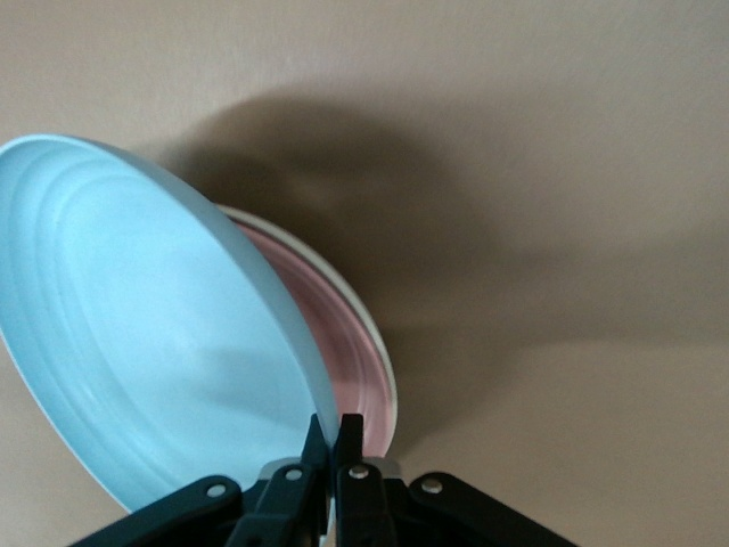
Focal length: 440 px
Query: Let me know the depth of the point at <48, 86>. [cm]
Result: I'd say 22.9 centimeters.
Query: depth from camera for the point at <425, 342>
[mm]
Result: Its depth is about 231 millimeters.
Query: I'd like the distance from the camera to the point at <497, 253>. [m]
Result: Close to 0.199 meters.
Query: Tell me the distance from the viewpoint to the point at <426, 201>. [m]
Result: It's 0.197 meters away.
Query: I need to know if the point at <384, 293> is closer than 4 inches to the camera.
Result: Nope.
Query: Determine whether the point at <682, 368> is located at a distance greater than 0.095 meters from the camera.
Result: Yep.
